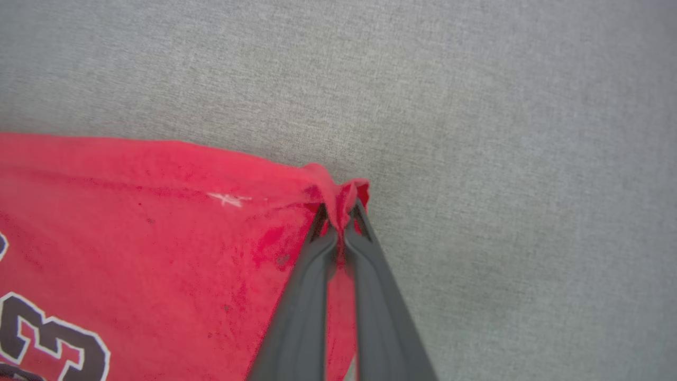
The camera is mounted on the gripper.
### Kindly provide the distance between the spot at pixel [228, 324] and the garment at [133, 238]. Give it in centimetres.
7.7 cm

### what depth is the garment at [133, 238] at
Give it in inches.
6.0 in

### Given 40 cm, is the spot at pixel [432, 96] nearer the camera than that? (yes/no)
Yes

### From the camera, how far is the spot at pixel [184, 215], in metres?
0.151 m

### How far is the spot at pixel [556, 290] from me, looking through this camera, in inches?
6.3 in

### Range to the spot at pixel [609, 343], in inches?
6.3 in

